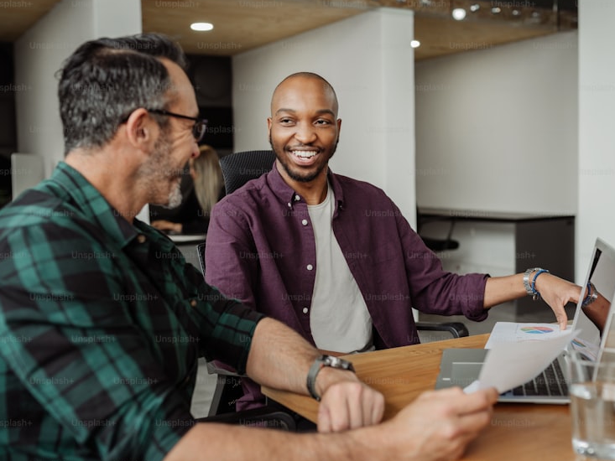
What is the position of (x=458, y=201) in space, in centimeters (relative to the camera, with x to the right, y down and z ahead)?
(152, -29, 735)

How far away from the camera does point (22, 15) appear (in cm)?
540

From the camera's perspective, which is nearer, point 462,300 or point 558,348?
point 558,348

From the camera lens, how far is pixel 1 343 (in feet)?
3.21

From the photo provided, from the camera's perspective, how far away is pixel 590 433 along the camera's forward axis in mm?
962

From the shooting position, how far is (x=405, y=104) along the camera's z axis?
5225mm

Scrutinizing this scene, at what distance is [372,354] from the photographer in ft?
5.08

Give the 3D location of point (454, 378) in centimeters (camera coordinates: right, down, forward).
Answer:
(27, 27, 134)

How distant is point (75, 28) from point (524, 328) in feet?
12.1

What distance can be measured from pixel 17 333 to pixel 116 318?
0.41 ft

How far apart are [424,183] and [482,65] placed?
4.72ft

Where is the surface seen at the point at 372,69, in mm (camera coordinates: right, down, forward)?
(464, -1145, 5217)

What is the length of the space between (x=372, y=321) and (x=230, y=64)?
230 inches

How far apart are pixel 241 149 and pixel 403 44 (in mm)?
2557

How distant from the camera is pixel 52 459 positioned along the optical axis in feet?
3.48

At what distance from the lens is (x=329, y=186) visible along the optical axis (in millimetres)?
2282

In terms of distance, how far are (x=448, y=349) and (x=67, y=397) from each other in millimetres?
858

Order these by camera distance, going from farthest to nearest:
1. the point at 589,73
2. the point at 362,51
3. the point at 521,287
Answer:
the point at 362,51 > the point at 589,73 > the point at 521,287

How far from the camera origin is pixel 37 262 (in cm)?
100

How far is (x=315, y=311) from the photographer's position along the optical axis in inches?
82.0

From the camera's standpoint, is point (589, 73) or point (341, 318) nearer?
point (341, 318)

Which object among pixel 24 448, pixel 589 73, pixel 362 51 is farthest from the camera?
pixel 362 51
